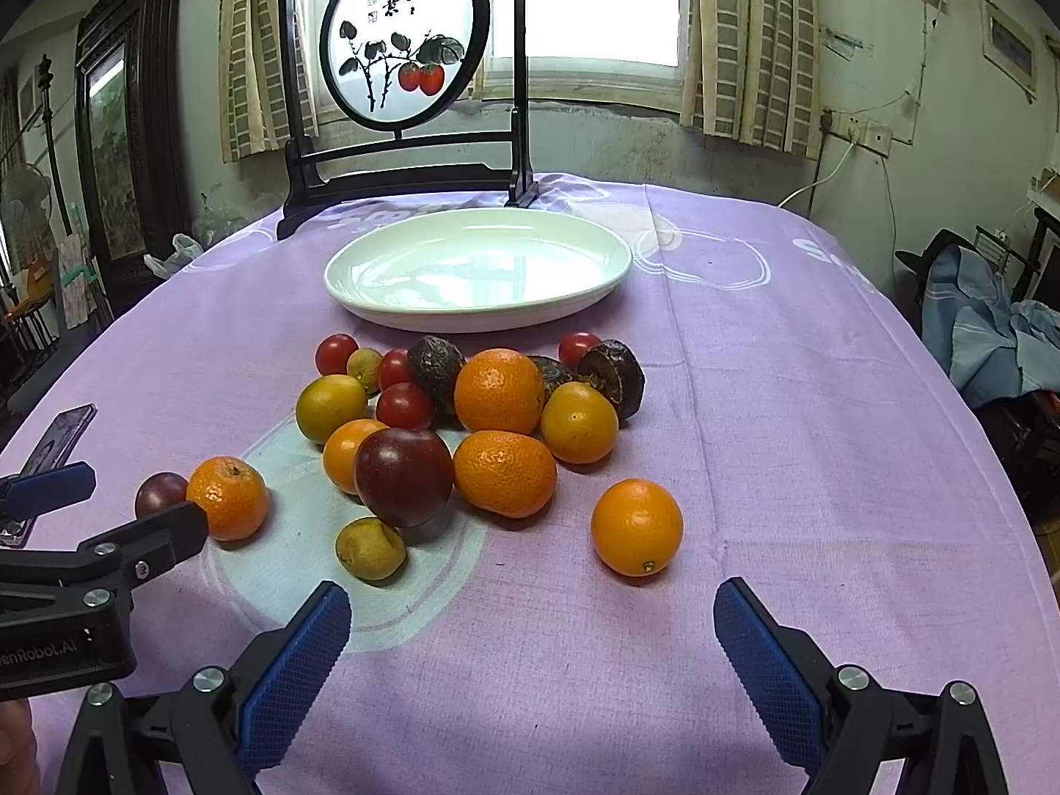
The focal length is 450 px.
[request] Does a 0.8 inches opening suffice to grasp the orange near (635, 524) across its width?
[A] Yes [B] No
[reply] B
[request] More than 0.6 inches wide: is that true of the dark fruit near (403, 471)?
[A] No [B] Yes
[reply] B
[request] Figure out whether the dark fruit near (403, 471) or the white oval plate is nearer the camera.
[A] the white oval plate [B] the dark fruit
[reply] B
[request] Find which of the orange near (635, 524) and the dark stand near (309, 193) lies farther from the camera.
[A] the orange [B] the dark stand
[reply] B
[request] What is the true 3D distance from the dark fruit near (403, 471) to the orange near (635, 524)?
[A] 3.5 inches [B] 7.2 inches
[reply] A
